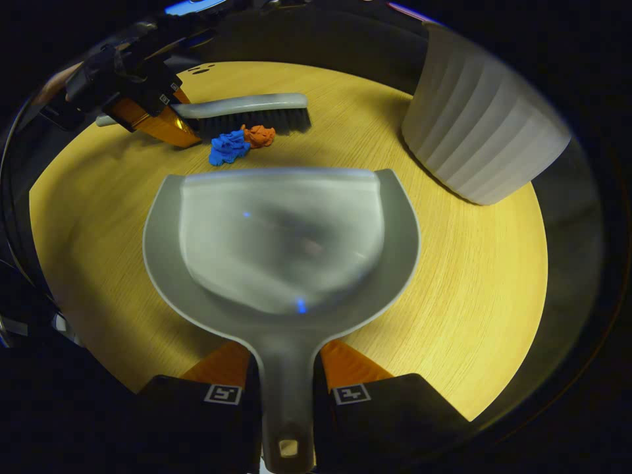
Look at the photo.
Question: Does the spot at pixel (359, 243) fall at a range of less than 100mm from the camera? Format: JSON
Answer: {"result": false}

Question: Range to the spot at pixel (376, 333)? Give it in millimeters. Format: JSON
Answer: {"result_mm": 146}

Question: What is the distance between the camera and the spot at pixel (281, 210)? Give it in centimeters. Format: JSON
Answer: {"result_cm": 16.7}

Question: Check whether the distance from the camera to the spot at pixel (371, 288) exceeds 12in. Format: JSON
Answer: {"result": false}

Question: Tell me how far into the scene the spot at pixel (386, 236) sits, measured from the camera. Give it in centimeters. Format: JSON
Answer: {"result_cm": 16.6}

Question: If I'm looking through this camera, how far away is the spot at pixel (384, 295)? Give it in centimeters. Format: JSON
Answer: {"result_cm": 12.8}

